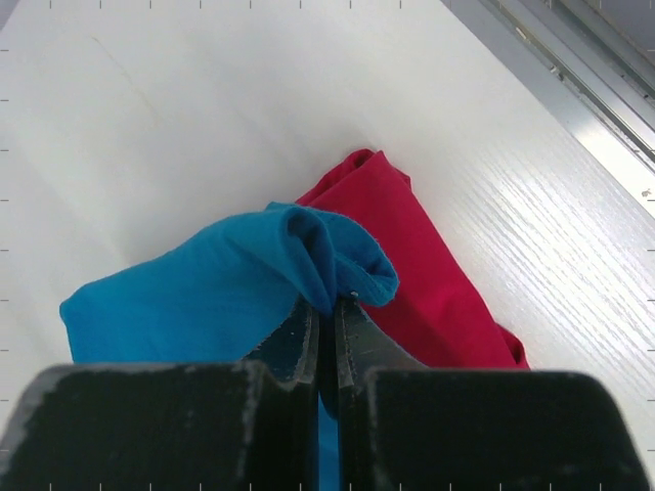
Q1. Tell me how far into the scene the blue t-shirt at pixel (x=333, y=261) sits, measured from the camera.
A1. I'd say 13.4 centimeters.

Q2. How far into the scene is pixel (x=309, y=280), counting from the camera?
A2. 12.7 centimeters from the camera.

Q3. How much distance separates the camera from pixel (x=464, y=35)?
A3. About 28.3 centimeters from the camera.

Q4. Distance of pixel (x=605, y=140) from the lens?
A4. I'd say 27.7 centimeters.

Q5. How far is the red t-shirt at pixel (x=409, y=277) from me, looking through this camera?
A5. It's 28.3 centimeters away.

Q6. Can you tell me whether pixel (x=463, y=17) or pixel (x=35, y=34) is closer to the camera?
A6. Pretty sure it's pixel (x=463, y=17).

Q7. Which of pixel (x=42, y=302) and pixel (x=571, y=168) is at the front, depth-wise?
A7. Pixel (x=571, y=168) is closest.

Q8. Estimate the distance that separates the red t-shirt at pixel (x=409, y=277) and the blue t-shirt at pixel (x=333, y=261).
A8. Close to 16.0 centimeters.

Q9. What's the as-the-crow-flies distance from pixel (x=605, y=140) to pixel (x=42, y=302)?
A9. Just about 55.5 centimeters.

